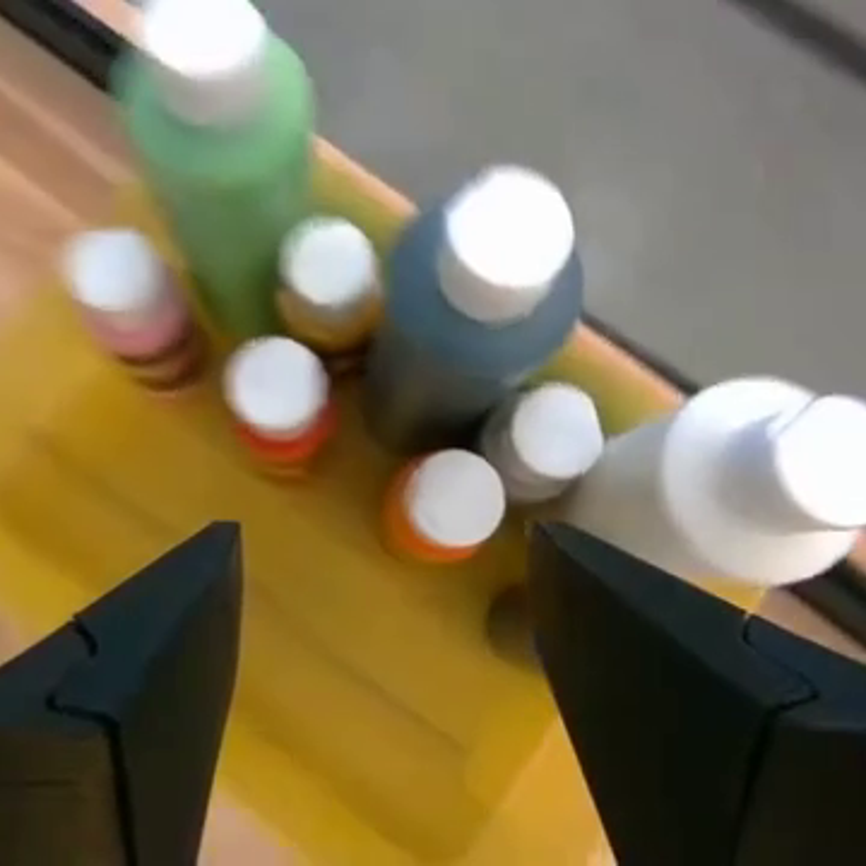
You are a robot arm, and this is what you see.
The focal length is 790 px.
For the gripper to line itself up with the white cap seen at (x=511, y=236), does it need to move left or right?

right

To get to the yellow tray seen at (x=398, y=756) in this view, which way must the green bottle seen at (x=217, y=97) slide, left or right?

right

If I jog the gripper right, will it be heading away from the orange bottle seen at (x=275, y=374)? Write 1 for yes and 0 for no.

1

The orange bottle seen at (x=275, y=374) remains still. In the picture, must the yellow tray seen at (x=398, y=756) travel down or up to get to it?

up

